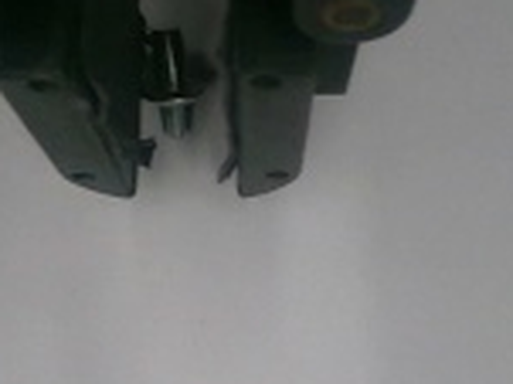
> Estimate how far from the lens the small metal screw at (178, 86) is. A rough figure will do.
0.10 m
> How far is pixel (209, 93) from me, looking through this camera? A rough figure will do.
0.11 m
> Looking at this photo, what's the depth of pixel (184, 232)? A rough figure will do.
0.11 m
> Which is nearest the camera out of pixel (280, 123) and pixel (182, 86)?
pixel (280, 123)
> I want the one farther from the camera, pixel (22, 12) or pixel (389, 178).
pixel (389, 178)
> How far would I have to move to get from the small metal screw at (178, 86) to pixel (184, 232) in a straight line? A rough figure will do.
0.02 m
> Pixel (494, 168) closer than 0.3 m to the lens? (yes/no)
yes
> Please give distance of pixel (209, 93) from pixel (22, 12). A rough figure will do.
0.04 m
